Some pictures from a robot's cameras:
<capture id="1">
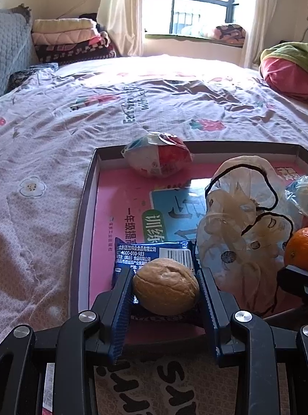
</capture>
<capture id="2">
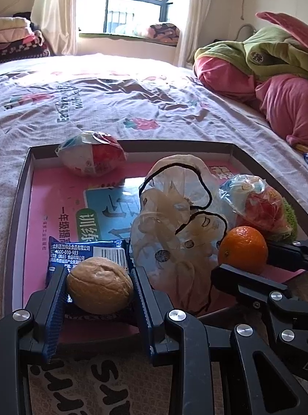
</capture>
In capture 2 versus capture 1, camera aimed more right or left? right
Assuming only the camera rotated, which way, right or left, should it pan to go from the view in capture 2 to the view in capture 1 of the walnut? left
